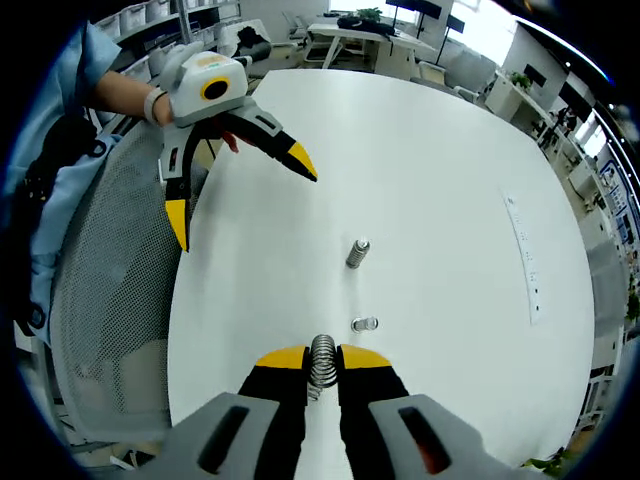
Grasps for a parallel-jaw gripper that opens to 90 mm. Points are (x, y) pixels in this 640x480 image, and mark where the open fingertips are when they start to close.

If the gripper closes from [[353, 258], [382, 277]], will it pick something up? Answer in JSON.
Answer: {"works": false, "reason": "finger_hits_object"}

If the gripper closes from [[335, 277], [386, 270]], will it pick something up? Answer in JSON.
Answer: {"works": false, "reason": "misses"}

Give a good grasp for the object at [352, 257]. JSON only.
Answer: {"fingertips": [[341, 247], [371, 263]]}

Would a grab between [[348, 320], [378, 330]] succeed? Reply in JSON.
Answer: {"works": true}

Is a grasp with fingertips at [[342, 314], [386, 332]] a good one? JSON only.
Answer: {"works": true}

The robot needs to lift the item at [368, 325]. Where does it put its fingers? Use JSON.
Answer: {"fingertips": [[362, 307], [365, 340]]}

